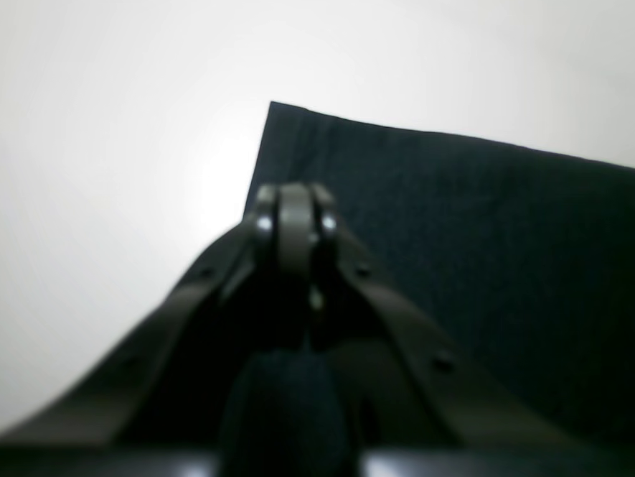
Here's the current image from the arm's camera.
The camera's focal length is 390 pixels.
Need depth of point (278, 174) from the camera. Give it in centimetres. 20.1 centimetres
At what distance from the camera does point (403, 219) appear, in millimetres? 194 millimetres
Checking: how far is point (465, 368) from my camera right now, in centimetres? 6.3 centimetres
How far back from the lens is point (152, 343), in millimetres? 63 millimetres
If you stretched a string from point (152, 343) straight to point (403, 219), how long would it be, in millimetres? 150 millimetres
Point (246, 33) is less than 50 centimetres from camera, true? yes
